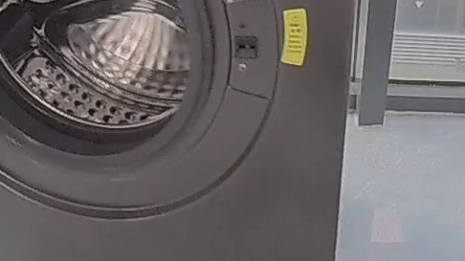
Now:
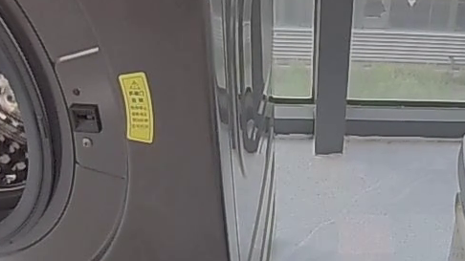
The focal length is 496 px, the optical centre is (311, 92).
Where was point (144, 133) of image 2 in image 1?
[297, 57]
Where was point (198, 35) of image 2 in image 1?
out of view
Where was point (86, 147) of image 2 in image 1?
[241, 71]
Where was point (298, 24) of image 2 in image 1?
hidden
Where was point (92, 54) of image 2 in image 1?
out of view
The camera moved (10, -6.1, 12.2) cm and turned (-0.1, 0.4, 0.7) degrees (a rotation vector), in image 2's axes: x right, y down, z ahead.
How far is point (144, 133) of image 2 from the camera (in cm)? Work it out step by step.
Match in image 1: (297, 57)
Lens distortion: too large to triangulate
Estimated depth: about 34.1 cm
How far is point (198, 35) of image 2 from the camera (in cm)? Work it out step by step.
Match in image 1: out of view, so can't triangulate
Estimated depth: about 30.7 cm
